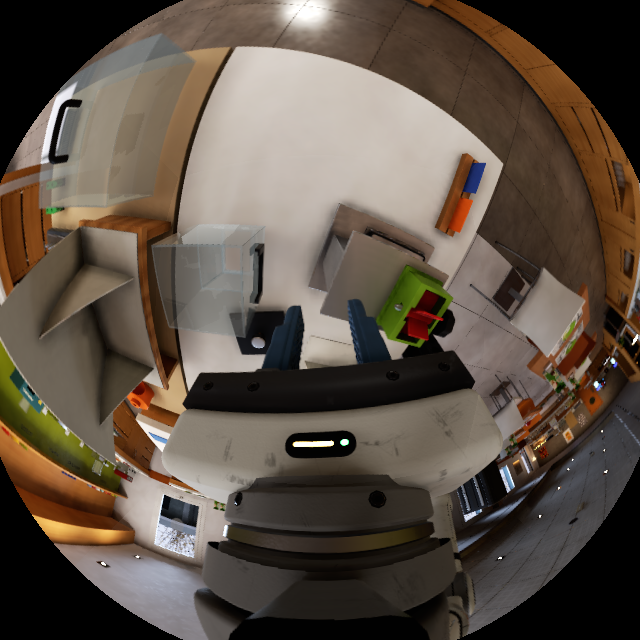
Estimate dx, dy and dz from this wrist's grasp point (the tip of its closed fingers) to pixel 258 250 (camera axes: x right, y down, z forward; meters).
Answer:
(-0.083, -0.083, 0.085)

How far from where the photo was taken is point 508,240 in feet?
3.564

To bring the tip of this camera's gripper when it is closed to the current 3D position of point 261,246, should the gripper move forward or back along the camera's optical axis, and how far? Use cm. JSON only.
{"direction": "forward", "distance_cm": 9.5}

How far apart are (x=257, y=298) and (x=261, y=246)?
0.243 feet

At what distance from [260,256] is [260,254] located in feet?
0.080

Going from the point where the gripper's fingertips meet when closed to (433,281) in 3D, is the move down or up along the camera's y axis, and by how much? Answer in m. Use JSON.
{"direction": "up", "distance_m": 0.048}

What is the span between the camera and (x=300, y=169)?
0.287m

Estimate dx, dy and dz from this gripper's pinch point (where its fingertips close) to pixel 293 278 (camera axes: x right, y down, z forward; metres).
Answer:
(-0.056, -0.076, 0.241)

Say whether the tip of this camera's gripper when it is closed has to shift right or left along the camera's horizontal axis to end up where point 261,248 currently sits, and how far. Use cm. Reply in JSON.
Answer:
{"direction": "left", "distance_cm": 8.1}

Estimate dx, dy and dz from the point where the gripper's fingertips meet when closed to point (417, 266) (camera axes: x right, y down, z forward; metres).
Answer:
(0.125, -0.066, 0.087)

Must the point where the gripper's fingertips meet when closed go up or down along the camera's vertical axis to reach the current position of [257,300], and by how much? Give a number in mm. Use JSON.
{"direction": "up", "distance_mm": 23}

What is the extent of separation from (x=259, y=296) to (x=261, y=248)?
0.071 metres

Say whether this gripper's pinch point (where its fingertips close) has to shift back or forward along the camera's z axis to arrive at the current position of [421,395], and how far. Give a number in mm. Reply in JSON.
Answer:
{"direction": "back", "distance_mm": 105}

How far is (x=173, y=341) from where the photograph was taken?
48.3 cm

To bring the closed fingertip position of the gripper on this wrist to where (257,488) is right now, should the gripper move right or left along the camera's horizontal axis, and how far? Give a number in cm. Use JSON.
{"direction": "left", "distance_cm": 1.9}

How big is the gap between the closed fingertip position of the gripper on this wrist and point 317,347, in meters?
0.350

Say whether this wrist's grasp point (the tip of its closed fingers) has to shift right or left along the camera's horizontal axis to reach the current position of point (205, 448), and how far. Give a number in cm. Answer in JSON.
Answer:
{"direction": "left", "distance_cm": 3.9}

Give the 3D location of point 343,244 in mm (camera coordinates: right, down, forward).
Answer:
(34, -109, 288)

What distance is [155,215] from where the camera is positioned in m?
0.297

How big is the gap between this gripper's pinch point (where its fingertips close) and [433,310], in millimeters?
171
